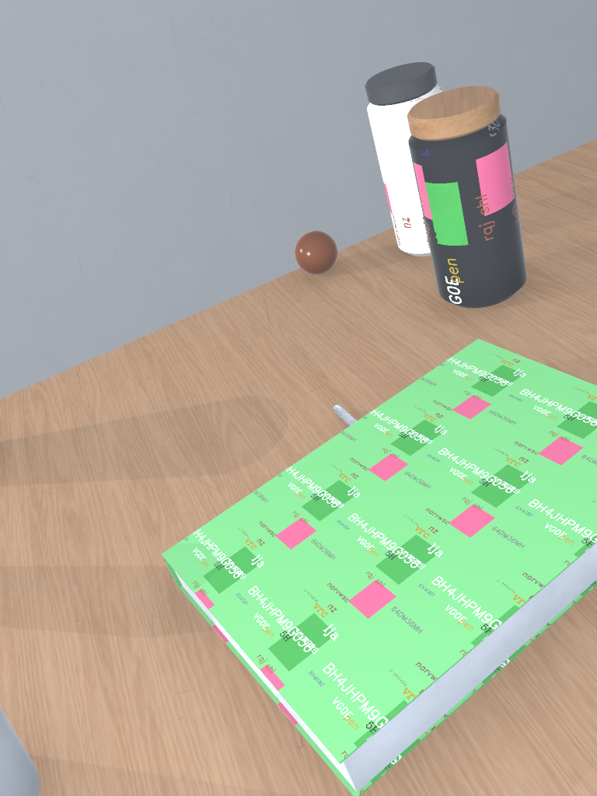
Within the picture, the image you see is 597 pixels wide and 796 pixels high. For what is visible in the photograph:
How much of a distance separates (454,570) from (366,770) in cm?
9.8

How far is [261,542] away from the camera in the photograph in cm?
43.0

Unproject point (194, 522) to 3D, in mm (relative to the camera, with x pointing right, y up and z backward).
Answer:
(-65, -78, -503)

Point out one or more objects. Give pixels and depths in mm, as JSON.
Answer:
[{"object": "book", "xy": [407, 555], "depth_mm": 394}]

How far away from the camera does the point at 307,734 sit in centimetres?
36.2

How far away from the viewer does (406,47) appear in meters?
0.983

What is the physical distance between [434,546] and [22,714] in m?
0.231

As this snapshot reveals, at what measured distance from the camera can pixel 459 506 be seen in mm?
411

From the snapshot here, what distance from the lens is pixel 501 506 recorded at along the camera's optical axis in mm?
403

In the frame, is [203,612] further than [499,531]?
Yes

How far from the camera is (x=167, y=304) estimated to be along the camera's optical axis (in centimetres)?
102.6

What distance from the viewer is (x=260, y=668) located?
1.193 ft

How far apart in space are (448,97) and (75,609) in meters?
0.421

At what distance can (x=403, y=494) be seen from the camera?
0.430 meters

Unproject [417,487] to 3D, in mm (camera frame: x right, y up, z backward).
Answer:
(64, -48, -431)

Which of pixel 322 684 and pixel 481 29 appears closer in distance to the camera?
pixel 322 684

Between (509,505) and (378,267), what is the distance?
357mm

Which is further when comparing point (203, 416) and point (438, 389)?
point (203, 416)
